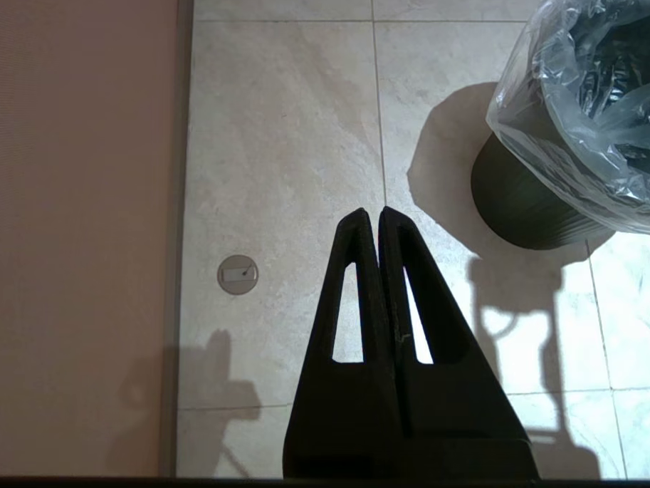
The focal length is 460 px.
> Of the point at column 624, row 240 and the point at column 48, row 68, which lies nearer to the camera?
the point at column 48, row 68
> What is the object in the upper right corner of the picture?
It is a dark bin lined with a clear plastic bag.
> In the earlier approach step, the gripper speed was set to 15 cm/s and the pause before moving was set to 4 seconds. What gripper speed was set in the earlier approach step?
The gripper speed was set to 15 cm/s.
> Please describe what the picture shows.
The picture shows a black two-fingered gripper above a pale tiled floor, with a lined bin at the upper right, a small round fixture on the floor, and a pinkish-brown surface along the left side.
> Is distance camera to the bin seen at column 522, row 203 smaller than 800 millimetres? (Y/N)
Y
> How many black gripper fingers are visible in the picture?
Two black gripper fingers are visible.
